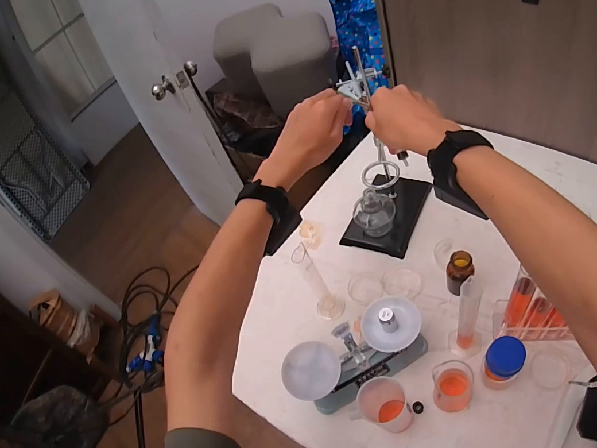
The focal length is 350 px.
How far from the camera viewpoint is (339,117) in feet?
1.437

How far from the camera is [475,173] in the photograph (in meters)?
0.247

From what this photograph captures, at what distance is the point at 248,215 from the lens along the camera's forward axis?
37.0 cm

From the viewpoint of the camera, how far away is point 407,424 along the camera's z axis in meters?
0.415

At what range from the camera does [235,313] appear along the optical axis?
1.098ft

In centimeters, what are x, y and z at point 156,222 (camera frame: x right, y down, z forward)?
(-91.9, -2.4, 212.8)

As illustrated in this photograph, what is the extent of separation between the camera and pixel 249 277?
36.2 centimetres

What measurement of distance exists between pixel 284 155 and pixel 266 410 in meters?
0.388

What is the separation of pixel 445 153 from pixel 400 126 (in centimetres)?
7.0

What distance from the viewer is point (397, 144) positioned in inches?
13.28

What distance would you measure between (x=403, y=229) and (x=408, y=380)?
0.283m

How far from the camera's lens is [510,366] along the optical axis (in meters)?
0.342

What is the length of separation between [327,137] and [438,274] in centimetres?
30.5

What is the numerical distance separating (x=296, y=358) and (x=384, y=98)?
0.341m

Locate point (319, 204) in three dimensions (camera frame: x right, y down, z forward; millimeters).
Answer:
(45, -43, 772)

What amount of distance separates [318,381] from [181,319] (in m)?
0.209

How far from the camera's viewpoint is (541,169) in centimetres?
64.2

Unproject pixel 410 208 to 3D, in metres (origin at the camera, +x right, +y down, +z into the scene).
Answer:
(0.216, -0.032, 0.655)
